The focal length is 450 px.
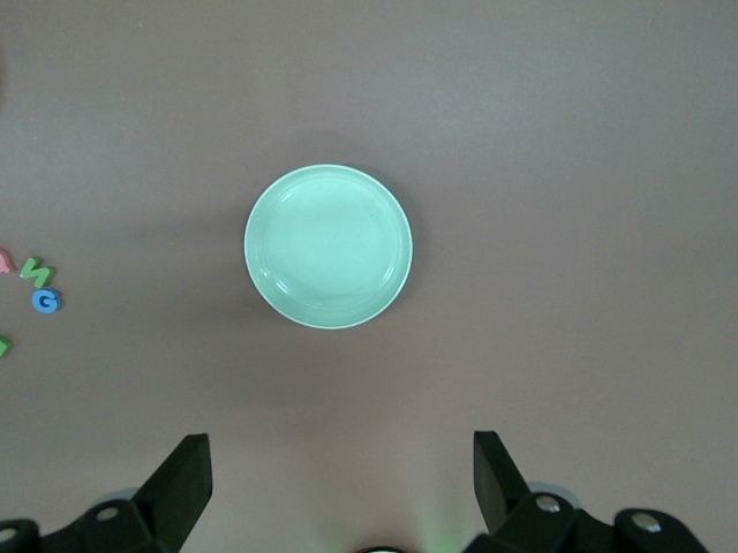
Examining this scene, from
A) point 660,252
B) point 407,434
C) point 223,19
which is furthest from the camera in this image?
point 407,434

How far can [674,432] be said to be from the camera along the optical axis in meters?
0.614

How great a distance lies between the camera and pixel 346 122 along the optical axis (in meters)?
0.512

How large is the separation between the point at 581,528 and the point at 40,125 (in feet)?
2.121

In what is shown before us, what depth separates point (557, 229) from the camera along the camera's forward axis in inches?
21.26

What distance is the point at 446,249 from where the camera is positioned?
0.550 meters

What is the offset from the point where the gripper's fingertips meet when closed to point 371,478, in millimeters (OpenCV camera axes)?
(11, 230, 479)

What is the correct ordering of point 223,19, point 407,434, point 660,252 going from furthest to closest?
1. point 407,434
2. point 660,252
3. point 223,19

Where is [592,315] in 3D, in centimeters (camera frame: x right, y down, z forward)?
(28.2, 4.7, 56.9)

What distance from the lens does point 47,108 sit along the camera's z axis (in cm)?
51.1

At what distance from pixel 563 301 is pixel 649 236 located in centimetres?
12.7

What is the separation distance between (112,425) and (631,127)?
77.5 centimetres

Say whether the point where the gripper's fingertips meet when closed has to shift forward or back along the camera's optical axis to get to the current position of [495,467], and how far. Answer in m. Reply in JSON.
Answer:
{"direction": "back", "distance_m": 0.040}

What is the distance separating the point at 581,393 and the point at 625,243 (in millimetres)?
208

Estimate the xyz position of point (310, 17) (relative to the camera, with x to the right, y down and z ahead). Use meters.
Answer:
(-0.066, -0.284, 0.482)

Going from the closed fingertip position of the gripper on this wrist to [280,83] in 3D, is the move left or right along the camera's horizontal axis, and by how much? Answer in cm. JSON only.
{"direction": "left", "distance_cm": 9.2}

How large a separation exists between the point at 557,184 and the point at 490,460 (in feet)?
1.536

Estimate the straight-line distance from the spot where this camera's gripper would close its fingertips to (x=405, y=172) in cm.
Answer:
40.9

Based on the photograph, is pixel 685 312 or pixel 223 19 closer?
pixel 223 19

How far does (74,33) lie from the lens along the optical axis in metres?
0.490

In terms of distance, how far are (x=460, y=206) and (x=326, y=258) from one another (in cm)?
17.4

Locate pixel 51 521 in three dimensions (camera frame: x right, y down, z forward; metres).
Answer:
(-0.486, 0.369, 0.672)

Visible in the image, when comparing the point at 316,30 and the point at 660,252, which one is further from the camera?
the point at 660,252

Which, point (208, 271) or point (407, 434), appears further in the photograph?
point (407, 434)

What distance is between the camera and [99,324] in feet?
1.917

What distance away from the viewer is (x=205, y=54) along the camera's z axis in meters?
0.494

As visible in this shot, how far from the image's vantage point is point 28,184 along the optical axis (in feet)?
1.757
